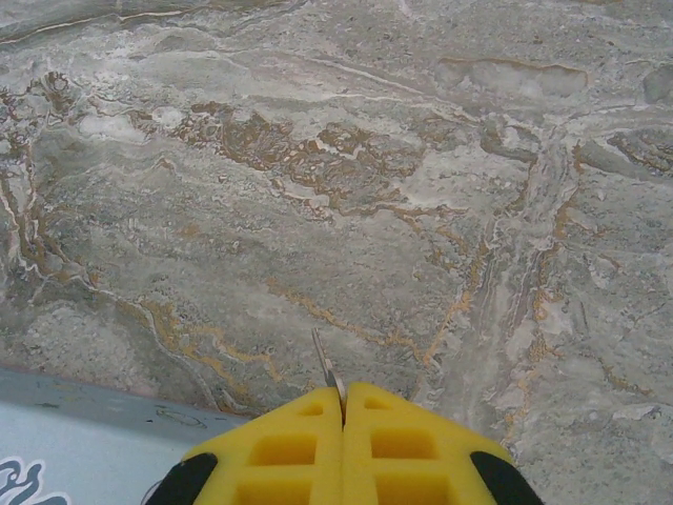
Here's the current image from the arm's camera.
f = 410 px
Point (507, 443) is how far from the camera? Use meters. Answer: Looks like 0.149 meters.
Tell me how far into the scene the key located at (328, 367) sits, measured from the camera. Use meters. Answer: Looks like 0.160 meters.
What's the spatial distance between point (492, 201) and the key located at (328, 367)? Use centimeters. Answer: ~9.9 centimeters
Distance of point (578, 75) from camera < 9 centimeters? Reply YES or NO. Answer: NO
